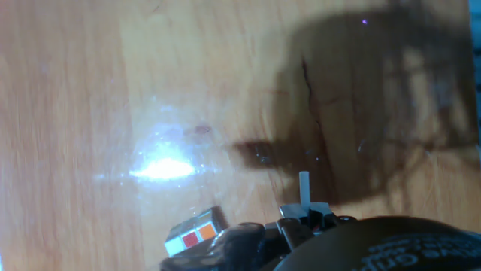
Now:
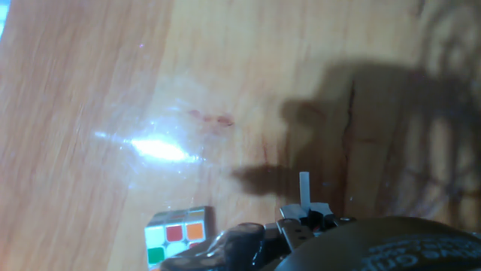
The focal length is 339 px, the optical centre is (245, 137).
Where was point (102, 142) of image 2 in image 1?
[104, 184]
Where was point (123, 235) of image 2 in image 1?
[151, 256]
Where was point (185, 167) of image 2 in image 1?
[182, 180]
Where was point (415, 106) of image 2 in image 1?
[364, 56]
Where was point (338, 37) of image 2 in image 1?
[275, 20]
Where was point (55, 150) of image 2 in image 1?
[67, 205]
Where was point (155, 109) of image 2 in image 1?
[139, 140]
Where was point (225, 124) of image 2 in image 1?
[203, 132]
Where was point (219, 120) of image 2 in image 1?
[197, 130]
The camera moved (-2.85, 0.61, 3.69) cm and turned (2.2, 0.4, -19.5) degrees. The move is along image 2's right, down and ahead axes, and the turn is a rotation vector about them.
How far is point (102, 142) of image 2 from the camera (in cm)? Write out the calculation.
Match in image 1: (104, 184)
Lens distortion: small
Corrected for the turn = (104, 184) rotated by (-2.2, -0.4, 19.5) degrees = (91, 147)
Shift in x = 91 - 102 = -11 px
Pixels from centre = 91 - 245 = -154 px
Depth = (focal length · move right - pixels from centre · move ahead) / shift = (339 · (-2.85) - (-154) · 3.69) / (-11) = (-966.15 - (-568.26)) / (-11) = -397.89 / (-11) = 36.2 cm
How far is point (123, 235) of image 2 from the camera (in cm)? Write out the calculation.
Match in image 1: (151, 256)
Lens distortion: small
Corrected for the turn = (151, 256) rotated by (-2.2, -0.4, 19.5) degrees = (110, 231)
Shift in x = 110 - 123 = -13 px
Pixels from centre = 110 - 245 = -135 px
Depth = (focal length · move right - pixels from centre · move ahead) / shift = (339 · (-2.85) - (-135) · 3.69) / (-13) = (-966.15 - (-498.15)) / (-13) = -468 / (-13) = 36.0 cm
